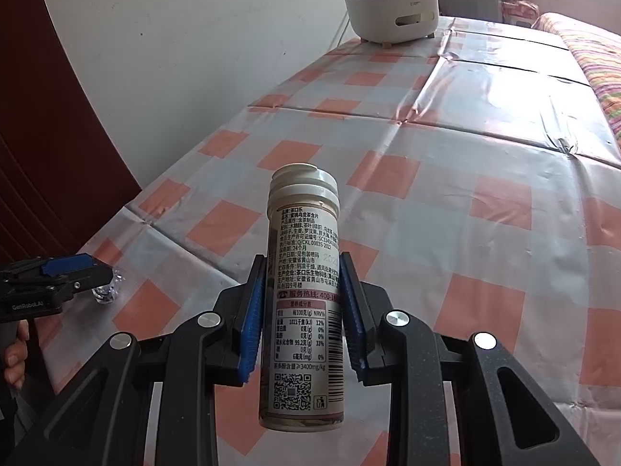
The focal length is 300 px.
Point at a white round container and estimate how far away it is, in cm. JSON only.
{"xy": [302, 355], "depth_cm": 8.3}
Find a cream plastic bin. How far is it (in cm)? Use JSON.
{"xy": [393, 16], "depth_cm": 50.1}
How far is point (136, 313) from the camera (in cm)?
21.1
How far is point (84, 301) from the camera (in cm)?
23.1
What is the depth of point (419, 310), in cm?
16.5
